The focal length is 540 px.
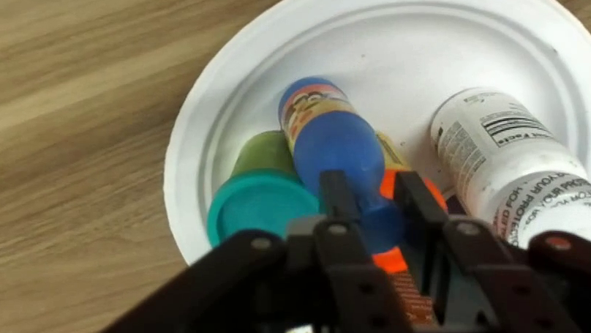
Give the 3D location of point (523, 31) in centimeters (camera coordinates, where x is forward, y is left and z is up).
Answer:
(23.0, -9.7, 5.8)

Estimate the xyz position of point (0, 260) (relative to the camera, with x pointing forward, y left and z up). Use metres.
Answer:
(0.286, 0.159, -0.051)

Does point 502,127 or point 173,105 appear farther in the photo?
point 173,105

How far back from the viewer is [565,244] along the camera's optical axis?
0.122 metres

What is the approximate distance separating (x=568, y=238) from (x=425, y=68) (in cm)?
14.3

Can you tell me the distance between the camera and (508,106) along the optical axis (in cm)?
24.0

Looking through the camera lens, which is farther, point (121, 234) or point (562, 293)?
point (121, 234)

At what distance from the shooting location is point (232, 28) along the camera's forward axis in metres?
0.232

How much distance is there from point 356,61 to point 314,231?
136 mm

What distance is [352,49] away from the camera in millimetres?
242

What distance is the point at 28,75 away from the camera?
0.766 ft

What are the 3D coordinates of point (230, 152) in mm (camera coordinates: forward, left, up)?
(258, 32, 7)

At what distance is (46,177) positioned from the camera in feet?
0.861

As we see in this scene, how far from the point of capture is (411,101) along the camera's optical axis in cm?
26.0

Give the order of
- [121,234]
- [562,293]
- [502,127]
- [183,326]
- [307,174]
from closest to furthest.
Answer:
1. [183,326]
2. [562,293]
3. [307,174]
4. [502,127]
5. [121,234]

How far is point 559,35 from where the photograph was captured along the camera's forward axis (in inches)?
9.05

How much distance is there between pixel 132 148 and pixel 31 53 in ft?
0.205

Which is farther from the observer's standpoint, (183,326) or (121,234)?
(121,234)

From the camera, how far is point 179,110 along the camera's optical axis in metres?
0.251

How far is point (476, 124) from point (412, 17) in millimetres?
53

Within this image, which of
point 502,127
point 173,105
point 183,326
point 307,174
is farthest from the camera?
point 173,105

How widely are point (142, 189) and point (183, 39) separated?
0.084 meters

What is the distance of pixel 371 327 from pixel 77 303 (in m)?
0.264
